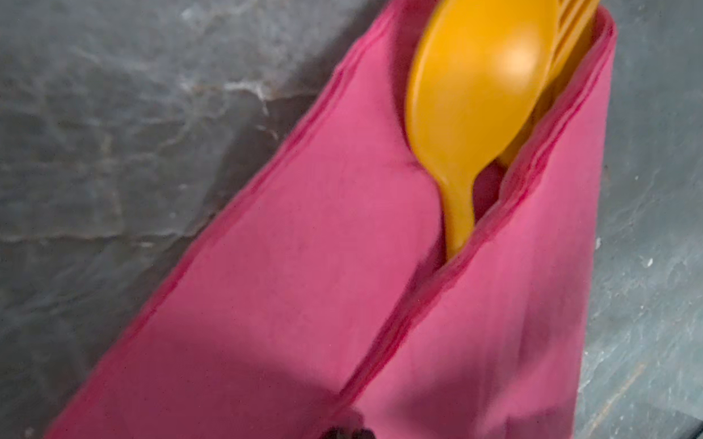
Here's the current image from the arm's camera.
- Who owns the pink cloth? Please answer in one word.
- Unknown
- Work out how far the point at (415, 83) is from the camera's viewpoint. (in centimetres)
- 7.8 centimetres.
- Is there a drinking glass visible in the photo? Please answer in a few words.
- No, there is not.
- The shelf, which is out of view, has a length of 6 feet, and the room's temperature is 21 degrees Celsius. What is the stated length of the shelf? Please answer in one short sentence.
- The stated length of the shelf is 6 feet.
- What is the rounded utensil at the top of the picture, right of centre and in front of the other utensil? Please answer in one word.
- Spoon
